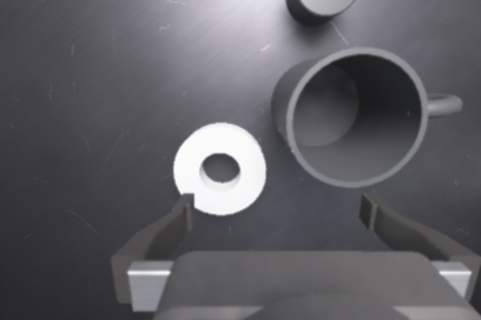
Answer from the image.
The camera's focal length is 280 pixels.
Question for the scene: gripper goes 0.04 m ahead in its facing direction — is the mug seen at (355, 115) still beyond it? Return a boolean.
True
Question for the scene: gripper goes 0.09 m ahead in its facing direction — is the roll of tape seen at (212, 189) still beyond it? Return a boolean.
False
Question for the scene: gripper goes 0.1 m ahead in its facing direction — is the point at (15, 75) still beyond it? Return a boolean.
False
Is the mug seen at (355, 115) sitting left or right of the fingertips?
Right
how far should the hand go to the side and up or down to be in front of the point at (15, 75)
Left: 0.192 m; up: 0.067 m
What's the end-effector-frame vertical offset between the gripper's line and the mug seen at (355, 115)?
Up: 0.037 m
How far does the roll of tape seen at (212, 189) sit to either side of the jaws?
Left: 0.043 m
